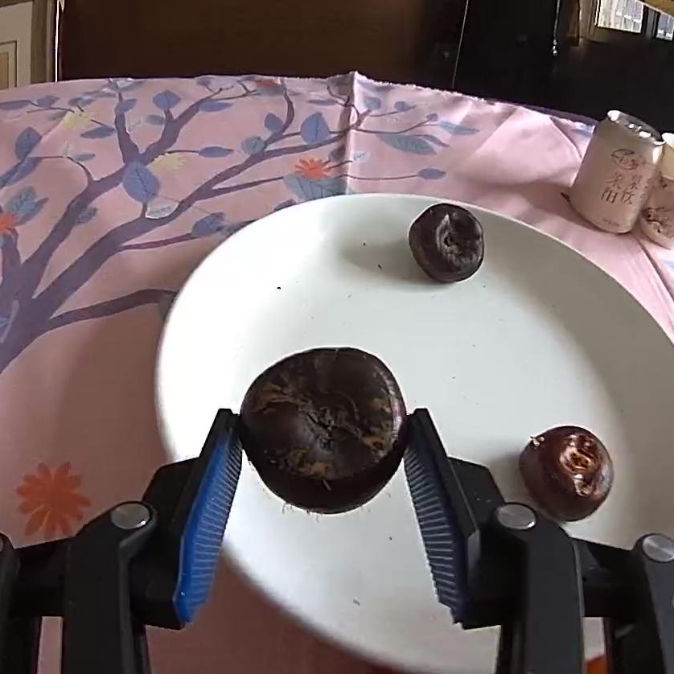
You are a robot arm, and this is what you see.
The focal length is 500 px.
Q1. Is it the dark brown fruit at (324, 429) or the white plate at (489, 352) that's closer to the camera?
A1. dark brown fruit

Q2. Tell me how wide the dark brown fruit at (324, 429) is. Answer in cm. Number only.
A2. 3.8

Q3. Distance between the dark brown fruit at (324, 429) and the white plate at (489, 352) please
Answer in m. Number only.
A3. 0.156

